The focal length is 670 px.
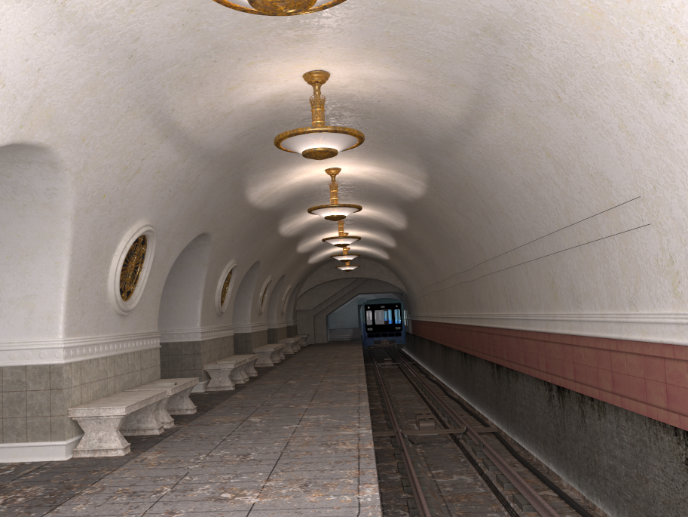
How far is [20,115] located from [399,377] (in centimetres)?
2179

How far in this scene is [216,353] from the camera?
1409 centimetres

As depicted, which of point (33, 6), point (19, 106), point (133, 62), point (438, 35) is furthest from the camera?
point (438, 35)

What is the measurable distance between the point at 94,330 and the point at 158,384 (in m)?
1.63

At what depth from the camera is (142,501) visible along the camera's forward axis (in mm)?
4990

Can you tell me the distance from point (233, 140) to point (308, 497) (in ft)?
17.4

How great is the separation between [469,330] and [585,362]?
7.92 m

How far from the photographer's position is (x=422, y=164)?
10624 millimetres

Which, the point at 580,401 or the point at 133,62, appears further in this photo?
the point at 580,401

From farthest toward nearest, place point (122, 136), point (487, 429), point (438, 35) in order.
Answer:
point (487, 429) → point (122, 136) → point (438, 35)

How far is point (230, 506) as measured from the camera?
187 inches

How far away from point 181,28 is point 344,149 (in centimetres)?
246

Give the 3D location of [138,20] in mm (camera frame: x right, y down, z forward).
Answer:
(-1593, -1838, 5172)

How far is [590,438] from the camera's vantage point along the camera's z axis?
786 cm

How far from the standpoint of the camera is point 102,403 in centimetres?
715

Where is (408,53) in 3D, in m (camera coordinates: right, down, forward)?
(0.63, -2.02, 6.64)

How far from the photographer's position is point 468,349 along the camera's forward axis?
1575 cm

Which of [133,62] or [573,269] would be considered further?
[573,269]

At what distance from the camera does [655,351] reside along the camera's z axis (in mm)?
5794

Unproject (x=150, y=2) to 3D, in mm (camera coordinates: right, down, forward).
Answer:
(-1463, -1929, 5048)

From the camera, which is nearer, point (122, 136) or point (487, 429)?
point (122, 136)

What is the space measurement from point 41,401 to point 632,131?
603cm

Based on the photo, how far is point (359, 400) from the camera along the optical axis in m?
10.4
